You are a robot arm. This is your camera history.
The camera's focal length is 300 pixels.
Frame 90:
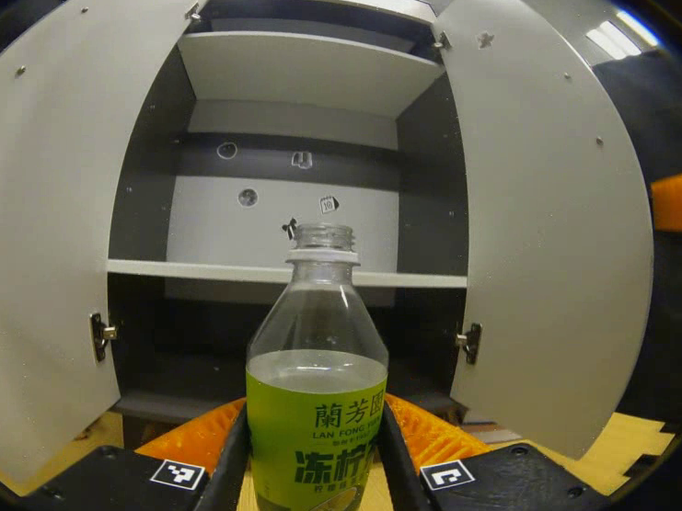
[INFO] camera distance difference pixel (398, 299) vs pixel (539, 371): 36.5cm
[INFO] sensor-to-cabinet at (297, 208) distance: 59.8cm
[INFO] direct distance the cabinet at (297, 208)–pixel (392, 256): 24.6cm
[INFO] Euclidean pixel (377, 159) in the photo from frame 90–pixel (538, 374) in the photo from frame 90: 58.2cm
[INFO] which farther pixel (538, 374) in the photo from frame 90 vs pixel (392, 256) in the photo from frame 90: Pixel (392, 256) in the photo from frame 90
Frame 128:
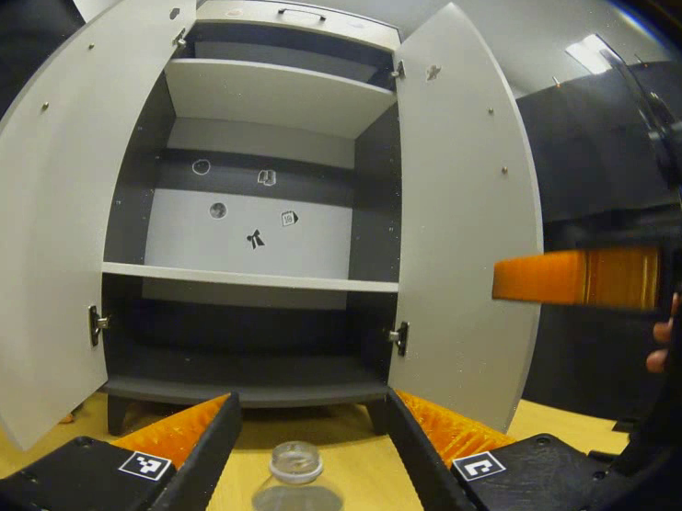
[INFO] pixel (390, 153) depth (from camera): 56.1cm
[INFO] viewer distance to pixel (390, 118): 57.5cm
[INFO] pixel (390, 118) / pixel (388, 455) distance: 75.9cm
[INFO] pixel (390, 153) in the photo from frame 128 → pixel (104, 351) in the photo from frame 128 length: 64.9cm
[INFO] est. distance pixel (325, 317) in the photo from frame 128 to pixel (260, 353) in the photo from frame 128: 18.8cm
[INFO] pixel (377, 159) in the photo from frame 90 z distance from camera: 64.8cm
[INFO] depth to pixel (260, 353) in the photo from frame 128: 59.3cm
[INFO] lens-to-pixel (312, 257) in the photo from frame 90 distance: 11.1cm
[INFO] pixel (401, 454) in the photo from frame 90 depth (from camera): 8.2cm
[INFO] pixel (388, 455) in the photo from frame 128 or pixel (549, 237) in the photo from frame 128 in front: Pixel (388, 455) in the photo from frame 128
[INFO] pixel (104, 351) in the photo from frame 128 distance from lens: 30.3cm
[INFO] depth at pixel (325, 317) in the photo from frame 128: 70.2cm
